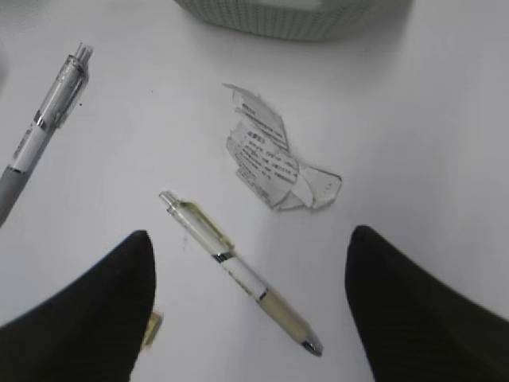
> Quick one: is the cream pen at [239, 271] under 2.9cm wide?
Yes
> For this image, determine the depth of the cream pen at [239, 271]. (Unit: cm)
25.2
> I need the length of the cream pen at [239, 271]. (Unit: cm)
14.8
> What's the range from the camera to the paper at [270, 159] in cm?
22.8
